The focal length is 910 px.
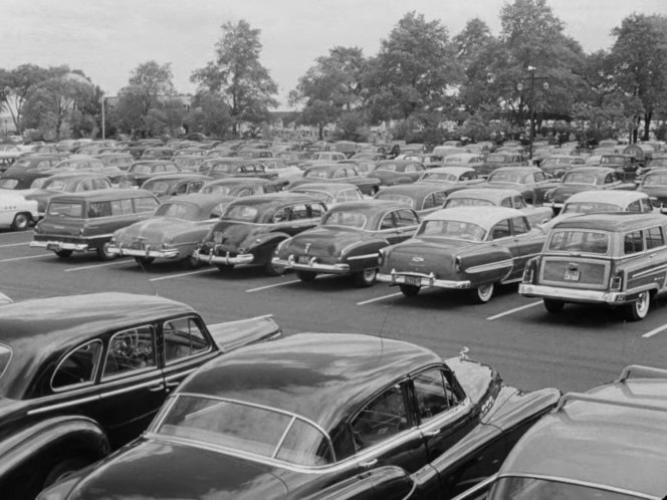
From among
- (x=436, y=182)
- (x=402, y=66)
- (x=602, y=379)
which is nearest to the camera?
(x=602, y=379)

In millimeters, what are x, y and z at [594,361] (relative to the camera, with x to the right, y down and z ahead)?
(3303, 1419, 11500)

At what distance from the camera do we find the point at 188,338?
314 inches

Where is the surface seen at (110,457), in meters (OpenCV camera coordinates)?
(-1.31, 1.23, 5.36)

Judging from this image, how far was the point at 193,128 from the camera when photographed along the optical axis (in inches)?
2948

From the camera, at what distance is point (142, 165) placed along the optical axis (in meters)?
32.8

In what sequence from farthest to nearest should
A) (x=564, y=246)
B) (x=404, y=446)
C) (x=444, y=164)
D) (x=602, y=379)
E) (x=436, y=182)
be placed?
(x=444, y=164) > (x=436, y=182) > (x=564, y=246) > (x=602, y=379) > (x=404, y=446)

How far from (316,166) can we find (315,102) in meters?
41.5

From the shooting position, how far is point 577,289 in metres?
13.4

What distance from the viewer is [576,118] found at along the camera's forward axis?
2751 inches

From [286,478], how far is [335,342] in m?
1.53

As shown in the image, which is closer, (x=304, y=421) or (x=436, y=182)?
(x=304, y=421)

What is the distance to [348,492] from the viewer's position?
498cm

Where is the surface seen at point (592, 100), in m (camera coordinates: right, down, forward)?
(20.38, -11.75, 71.50)

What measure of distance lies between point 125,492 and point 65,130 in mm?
78375

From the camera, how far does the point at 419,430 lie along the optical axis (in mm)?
5891

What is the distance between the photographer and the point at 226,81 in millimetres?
71125

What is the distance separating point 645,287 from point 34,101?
72.3 metres

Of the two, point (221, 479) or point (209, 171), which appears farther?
point (209, 171)

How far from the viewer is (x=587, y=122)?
68.8 metres

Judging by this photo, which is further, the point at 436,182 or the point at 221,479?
the point at 436,182

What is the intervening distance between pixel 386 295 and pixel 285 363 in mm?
10333

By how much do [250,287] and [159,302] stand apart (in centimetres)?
915
